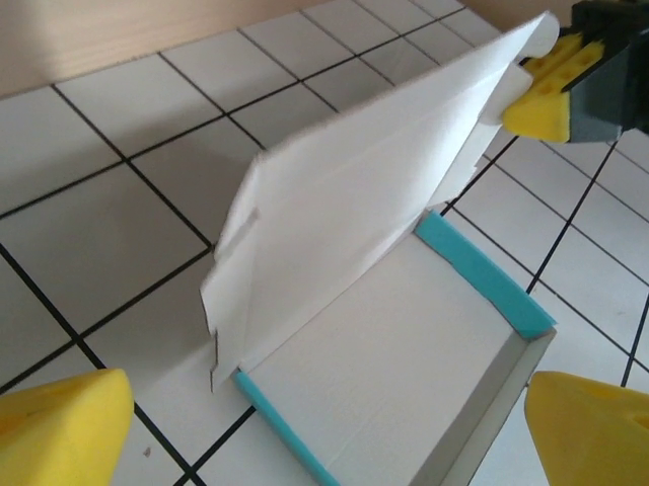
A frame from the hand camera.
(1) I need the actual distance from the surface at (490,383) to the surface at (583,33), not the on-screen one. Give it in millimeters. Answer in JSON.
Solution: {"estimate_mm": 239}
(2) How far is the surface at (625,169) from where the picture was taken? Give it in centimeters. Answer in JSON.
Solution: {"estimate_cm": 50.5}
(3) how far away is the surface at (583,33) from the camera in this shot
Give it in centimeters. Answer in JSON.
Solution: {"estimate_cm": 24.6}
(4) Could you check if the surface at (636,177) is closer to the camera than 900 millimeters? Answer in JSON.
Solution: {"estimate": true}
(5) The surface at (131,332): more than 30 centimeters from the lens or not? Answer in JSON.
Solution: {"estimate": false}
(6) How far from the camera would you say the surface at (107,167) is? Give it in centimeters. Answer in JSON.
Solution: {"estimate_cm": 29.8}
